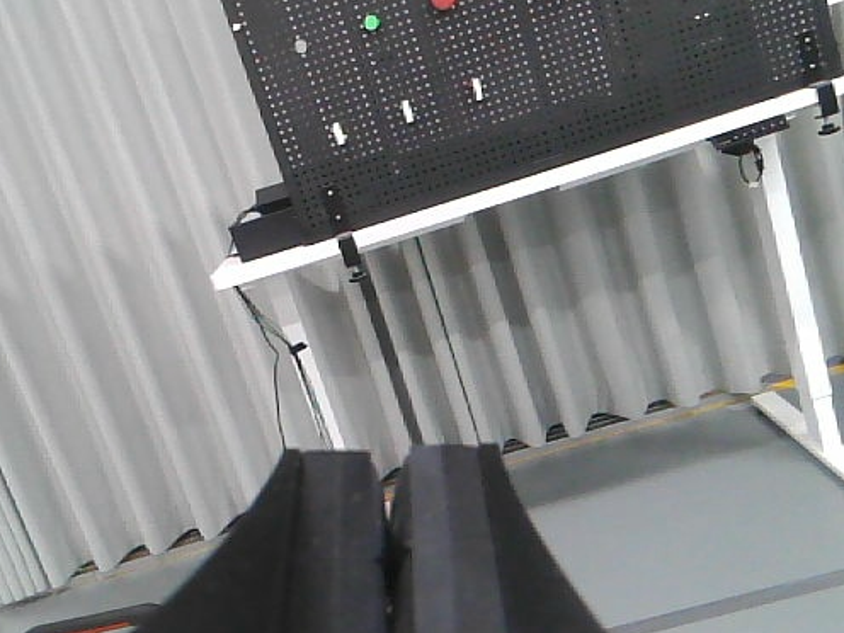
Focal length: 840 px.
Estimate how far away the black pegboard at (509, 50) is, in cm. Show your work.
Actual size ≈ 97.9 cm
Edges: (250, 85), (827, 8)
Size in the image = √((827 - 250)² + (85 - 8)²) = 582 px
Depth = focal length × actual size / size in the image = 840 × 97.9 / 582 = 141.3 cm
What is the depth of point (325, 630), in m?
0.08
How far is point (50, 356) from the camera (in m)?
2.26
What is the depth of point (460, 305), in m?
2.19
